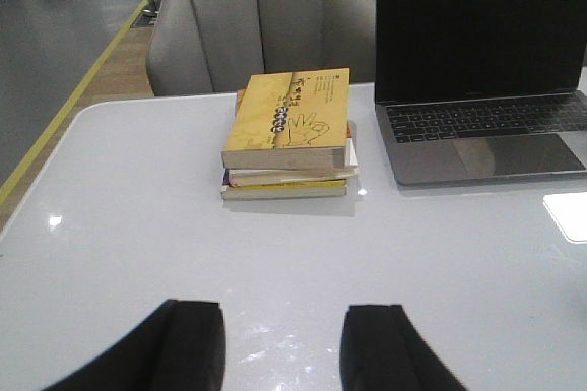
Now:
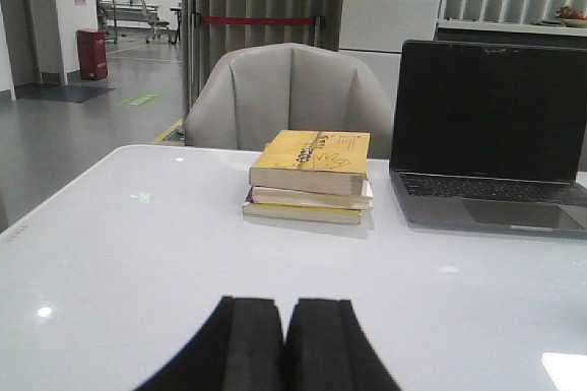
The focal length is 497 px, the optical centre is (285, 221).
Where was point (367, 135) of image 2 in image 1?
[346, 72]
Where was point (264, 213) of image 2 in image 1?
[245, 196]
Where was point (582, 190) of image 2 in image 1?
[584, 103]
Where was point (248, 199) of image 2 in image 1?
[225, 182]
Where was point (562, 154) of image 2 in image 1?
[563, 62]
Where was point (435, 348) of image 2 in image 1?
hidden
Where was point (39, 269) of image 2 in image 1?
[23, 315]
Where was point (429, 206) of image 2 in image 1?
[419, 157]
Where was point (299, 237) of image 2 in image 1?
[284, 224]
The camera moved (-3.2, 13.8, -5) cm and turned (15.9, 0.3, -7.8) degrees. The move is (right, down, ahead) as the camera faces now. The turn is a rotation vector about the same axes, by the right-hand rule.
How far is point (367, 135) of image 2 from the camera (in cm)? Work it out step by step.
In image 1: (346, 72)
Lens distortion: small
With the camera's turn undone = (346, 72) rotated by (-15.9, -0.3, 7.8) degrees = (351, 223)
Parallax in y = 223 - 135 = 88 px
Pixels from centre = 223 - 221 = 2 px
Depth = (focal length * move down - pixels from centre * move ahead) / parallax = (497 * 13.8 - 2 * (-5)) / 88 = (6858.6 - (-10)) / 88 = 6868.6 / 88 = 78.1 cm
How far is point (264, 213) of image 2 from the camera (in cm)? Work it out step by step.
In image 1: (245, 196)
Lens distortion: small
With the camera's turn undone = (245, 196) rotated by (-15.9, -0.3, 7.8) degrees = (236, 330)
Parallax in y = 330 - 213 = 117 px
Pixels from centre = 330 - 221 = 109 px
Depth = (focal length * move down - pixels from centre * move ahead) / parallax = (497 * 13.8 - 109 * (-5)) / 117 = (6858.6 - (-545)) / 117 = 7403.6 / 117 = 63.3 cm
